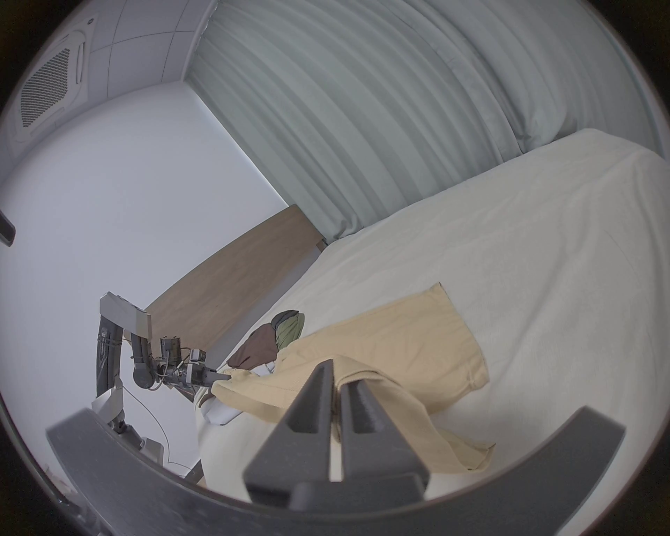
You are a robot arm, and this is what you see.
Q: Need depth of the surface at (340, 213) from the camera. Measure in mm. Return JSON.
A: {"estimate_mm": 1345}
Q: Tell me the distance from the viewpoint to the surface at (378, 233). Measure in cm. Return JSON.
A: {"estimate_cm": 97.6}
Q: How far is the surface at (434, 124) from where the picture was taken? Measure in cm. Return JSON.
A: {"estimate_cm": 70.7}
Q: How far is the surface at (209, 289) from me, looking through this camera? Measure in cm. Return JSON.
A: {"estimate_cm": 92.7}
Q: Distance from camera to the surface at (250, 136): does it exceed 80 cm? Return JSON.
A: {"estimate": true}
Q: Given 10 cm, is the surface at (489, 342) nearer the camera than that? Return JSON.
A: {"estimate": false}
